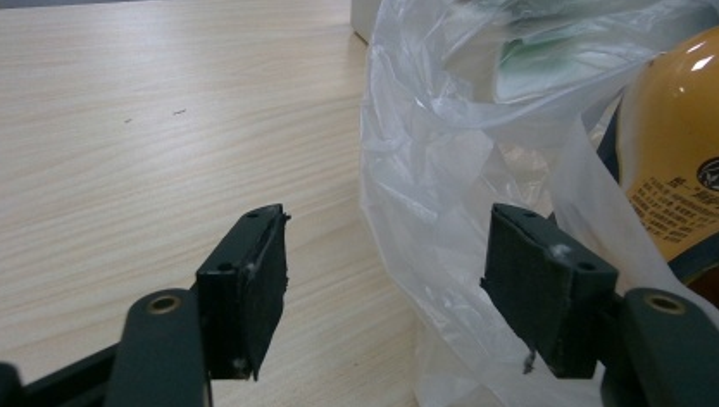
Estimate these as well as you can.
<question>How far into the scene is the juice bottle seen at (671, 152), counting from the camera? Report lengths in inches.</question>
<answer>Close to 4.2 in.</answer>
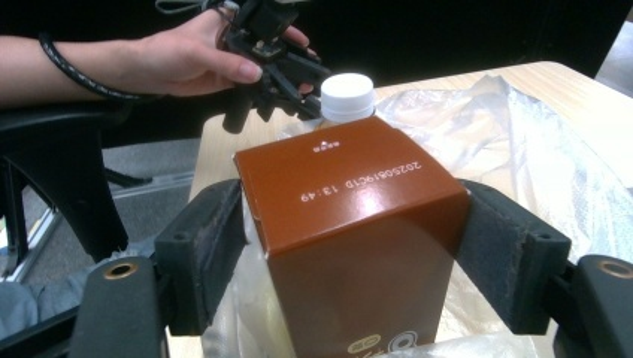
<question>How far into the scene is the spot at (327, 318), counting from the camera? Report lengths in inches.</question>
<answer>Close to 3.4 in.</answer>
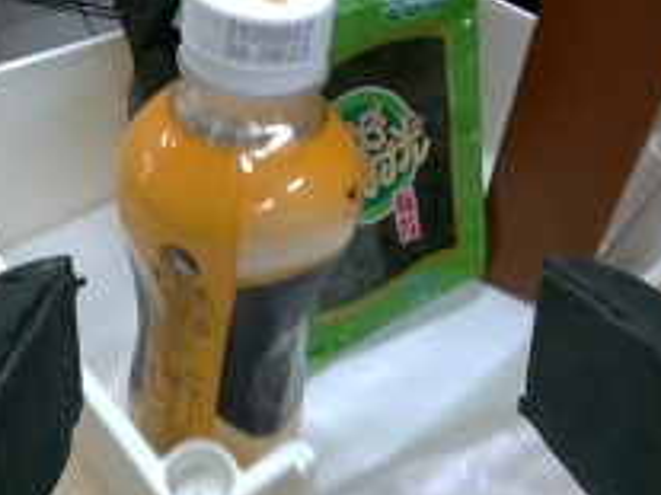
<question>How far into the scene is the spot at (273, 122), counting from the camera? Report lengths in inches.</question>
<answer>Close to 5.7 in.</answer>
